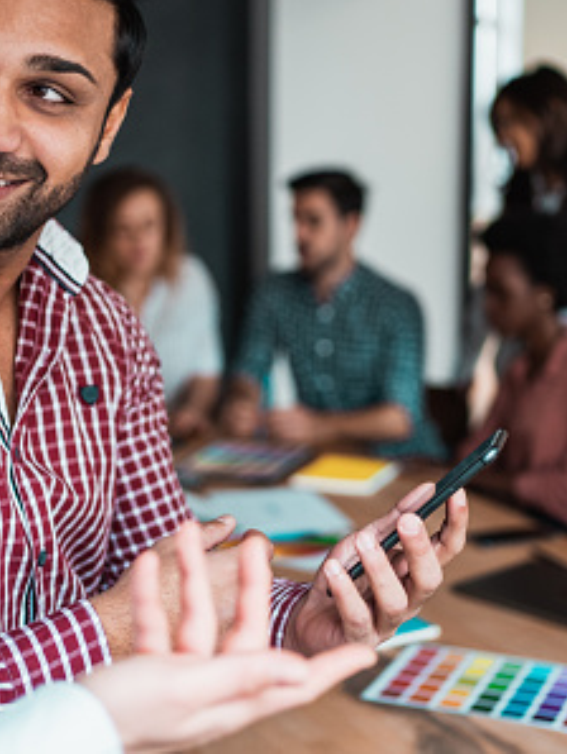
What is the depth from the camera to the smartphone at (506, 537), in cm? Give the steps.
Edge pixels: (469, 540), (553, 530)
Physical span across the view ≈ 17.0 cm
Span in pixels = √((553 − 469)² + (540 − 530)²) = 85 px
Focal length ≈ 1250 px
Distance = focal length × physical span / span in pixels = 1250 × 17.0 / 85 = 250.0 cm
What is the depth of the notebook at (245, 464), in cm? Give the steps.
Edge pixels: (175, 466), (312, 459)
Physical span across the view ≈ 33.9 cm
Span in pixels = √((312 − 175)² + (466 − 459)²) = 137 px
Distance = focal length × physical span / span in pixels = 1250 × 33.9 / 137 = 309.3 cm
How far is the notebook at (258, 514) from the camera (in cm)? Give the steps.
Edge pixels: (193, 513), (344, 514)
Physical span across the view ≈ 31.9 cm
Span in pixels = √((344 − 193)² + (514 − 513)²) = 151 px
Distance = focal length × physical span / span in pixels = 1250 × 31.9 / 151 = 264.1 cm
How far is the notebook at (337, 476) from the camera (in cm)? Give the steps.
Edge pixels: (296, 471), (393, 480)
Physical span across the view ≈ 22.9 cm
Span in pixels = √((393 − 296)² + (480 − 471)²) = 97 px
Distance = focal length × physical span / span in pixels = 1250 × 22.9 / 97 = 295.1 cm
